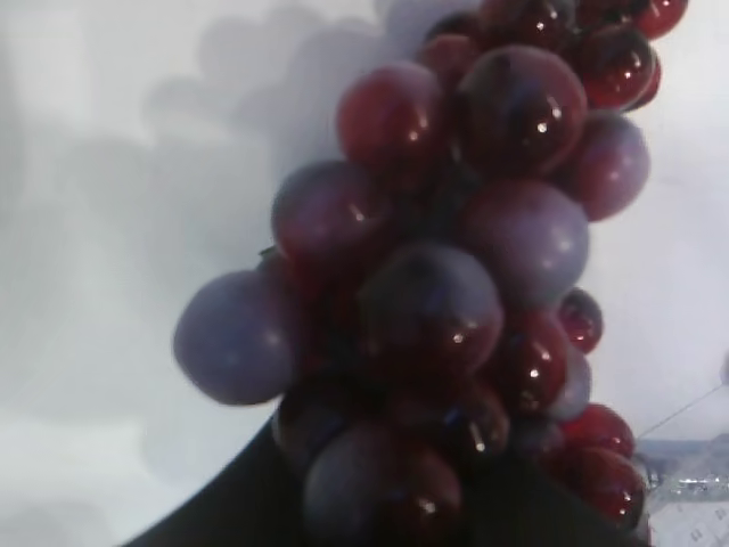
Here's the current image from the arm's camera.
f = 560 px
<question>I'd like to know which is nearer the camera: the spot at (287,446) or the spot at (672,92). Answer in JSON.</question>
<answer>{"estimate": "spot at (287,446)"}</answer>
<question>Estimate the camera's range to the spot at (103,384). In cm, please. Roughly is fine. Answer in JSON.</question>
<answer>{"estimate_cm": 14}</answer>
<question>If I drew a straight line from the spot at (168,313) to the spot at (641,123), how long would it be, in cm? Roughly is fine. Answer in JSON.</question>
<answer>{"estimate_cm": 13}</answer>
<question>From where this photo was taken, how far away is the spot at (168,313), in cm? Roughly is fine. Answer in JSON.</question>
<answer>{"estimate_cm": 14}</answer>
<question>Compute the depth of the spot at (707,18) in camera coordinates. In cm, please. Roughly is fine. Answer in JSON.</question>
<answer>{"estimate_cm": 15}</answer>
<question>How far off is the spot at (104,424) from whoever took this picture, in cm? Roughly is fine. Answer in JSON.</question>
<answer>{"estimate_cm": 14}</answer>
<question>From this vantage point, how far off is the spot at (641,123), in cm? Roughly is fine. Answer in JSON.</question>
<answer>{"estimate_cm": 15}</answer>
